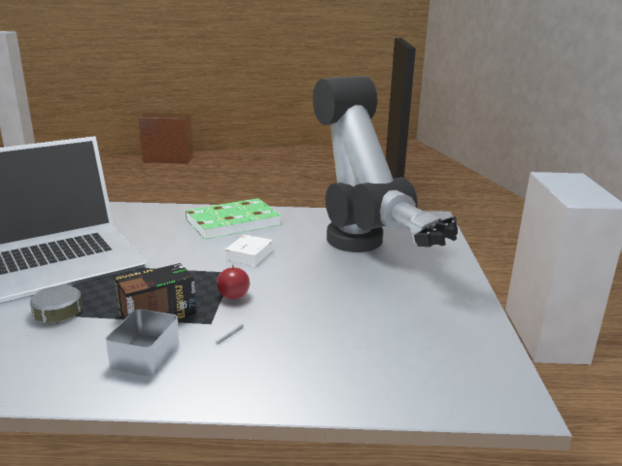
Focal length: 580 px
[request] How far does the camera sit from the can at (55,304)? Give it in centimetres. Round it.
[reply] About 103 centimeters.
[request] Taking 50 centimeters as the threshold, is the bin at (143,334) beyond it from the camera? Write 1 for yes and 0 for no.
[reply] 1
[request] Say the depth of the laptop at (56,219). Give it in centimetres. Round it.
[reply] About 134 centimeters.
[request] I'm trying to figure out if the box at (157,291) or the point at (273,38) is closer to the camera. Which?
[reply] The box at (157,291).
